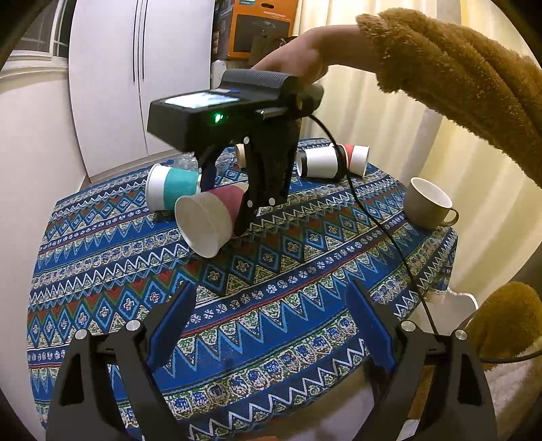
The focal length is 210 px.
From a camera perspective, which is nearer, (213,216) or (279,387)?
(279,387)

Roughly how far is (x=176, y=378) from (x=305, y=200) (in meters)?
0.318

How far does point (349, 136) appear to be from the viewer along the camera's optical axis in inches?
39.91

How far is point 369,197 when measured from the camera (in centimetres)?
38.8

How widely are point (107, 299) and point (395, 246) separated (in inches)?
16.14

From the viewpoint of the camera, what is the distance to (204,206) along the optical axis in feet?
0.695

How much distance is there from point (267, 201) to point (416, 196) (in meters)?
0.284

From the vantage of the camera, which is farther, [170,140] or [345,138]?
[345,138]

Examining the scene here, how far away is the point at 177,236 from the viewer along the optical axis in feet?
0.882

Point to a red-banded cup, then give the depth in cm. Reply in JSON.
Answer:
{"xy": [356, 158], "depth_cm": 41.2}

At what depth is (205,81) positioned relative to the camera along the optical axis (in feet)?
3.776

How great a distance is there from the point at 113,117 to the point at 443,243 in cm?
168.9

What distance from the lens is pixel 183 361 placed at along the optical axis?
0.154 m

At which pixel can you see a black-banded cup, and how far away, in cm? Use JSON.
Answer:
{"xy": [322, 163], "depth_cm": 38.0}

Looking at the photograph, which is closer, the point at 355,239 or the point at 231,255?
the point at 231,255

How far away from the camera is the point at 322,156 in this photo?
37.8cm

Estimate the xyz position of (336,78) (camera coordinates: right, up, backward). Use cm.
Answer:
(35.2, 81.1, -89.4)

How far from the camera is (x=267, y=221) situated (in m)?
0.308

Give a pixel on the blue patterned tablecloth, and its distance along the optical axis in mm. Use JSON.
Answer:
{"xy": [271, 271], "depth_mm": 244}

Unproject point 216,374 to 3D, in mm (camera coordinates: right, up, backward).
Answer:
(-51, -133, -150)

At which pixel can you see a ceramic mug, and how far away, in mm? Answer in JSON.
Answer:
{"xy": [429, 204], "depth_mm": 287}

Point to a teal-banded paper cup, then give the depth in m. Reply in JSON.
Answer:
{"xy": [169, 190], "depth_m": 0.264}
